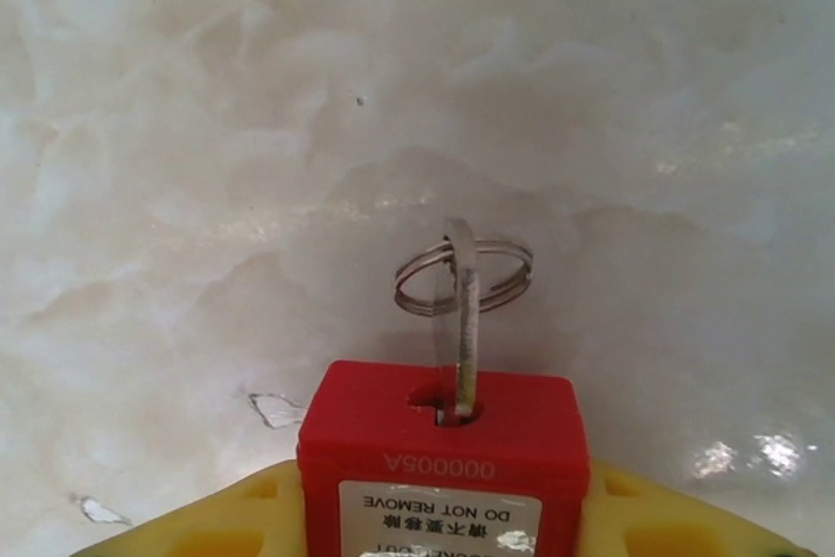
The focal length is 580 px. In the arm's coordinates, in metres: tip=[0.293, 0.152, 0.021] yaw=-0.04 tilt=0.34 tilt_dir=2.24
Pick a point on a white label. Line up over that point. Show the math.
White label: at (430, 554)
Where the gripper would land: (423, 496)
Gap right in the image ≈ 0.004 m
Gap up in the image ≈ 0.000 m
Image right, in the arm's axes = (cos(yaw), sin(yaw)) = (cos(-0.04), sin(-0.04)) = (0.999, -0.040)
Image up, in the arm's axes = (-sin(yaw), cos(yaw)) = (0.040, 0.999)
Move = gap right · image right + gap up · image up = 0.004 · (0.999, -0.040) + 0.000 · (0.040, 0.999) = (0.004, 0.000) m
Goal = tip + move = (0.293, 0.152) + (0.004, 0.000) = (0.297, 0.152) m
Length of the move = √(0.004² + 0.000²) = 0.004 m
Lined up to begin with (within 0.02 m)? 0.004 < 0.02, so yes
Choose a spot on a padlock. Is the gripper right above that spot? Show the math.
Padlock: at (444, 492)
Where the gripper would land: (423, 496)
Gap right in the image ≈ 0.007 m
Gap up in the image ≈ 0.010 m
Image right, in the arm's axes = (cos(yaw), sin(yaw)) = (cos(-0.04), sin(-0.04)) = (0.999, -0.040)
Image up, in the arm's axes = (-sin(yaw), cos(yaw)) = (0.040, 0.999)
Move = gap right · image right + gap up · image up = 0.007 · (0.999, -0.040) + 0.010 · (0.040, 0.999) = (0.007, 0.010) m
Goal = tip + move = (0.293, 0.152) + (0.007, 0.010) = (0.300, 0.162) m
Length of the move = √(0.007² + 0.010²) = 0.012 m
Lined up (within 0.02 m)? 0.012 < 0.02, so yes
